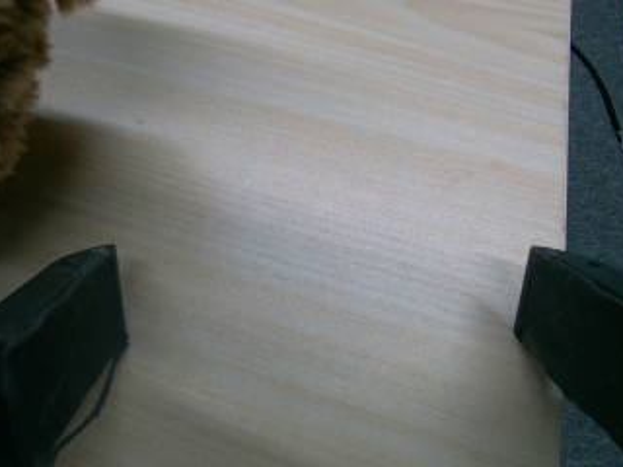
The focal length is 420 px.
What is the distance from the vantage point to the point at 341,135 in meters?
0.126

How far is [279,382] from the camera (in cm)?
9.3

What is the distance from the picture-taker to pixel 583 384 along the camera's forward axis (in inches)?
2.96

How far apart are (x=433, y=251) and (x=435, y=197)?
0.054 ft

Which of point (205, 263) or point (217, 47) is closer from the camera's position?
point (205, 263)

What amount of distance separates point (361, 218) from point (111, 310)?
6.5 centimetres

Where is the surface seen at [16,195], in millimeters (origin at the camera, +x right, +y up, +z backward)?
(-82, 11, -110)

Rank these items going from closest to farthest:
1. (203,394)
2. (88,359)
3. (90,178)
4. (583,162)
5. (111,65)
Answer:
(88,359) < (203,394) < (90,178) < (111,65) < (583,162)

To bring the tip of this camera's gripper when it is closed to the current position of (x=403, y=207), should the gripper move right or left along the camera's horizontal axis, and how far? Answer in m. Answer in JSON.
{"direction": "right", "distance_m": 0.024}

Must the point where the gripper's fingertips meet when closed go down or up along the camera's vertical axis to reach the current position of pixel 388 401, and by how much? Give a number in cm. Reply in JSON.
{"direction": "down", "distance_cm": 3.0}

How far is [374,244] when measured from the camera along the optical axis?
11.0 centimetres

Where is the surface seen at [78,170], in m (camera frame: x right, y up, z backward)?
(-0.066, 0.018, -0.115)

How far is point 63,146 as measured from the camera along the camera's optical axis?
11.9 centimetres

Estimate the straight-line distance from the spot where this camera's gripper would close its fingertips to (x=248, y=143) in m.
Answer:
0.039

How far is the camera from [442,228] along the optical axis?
113 mm

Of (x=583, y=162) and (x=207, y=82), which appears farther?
(x=583, y=162)

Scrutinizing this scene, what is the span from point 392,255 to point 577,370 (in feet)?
0.148

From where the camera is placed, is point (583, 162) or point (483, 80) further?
point (583, 162)

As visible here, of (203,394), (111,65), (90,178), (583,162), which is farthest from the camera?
(583,162)

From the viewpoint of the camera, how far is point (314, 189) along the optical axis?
0.383 ft

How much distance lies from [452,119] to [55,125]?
12.0 centimetres

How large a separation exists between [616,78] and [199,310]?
50.38 inches

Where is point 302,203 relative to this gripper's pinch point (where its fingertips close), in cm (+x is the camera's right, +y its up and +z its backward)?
(-0.3, 1.5, -0.1)

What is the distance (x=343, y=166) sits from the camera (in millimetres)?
121

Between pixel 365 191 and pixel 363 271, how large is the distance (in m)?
0.023

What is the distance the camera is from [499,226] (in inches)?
4.50

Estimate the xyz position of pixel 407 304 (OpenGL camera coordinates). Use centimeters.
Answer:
(2.3, -1.7, -10.3)
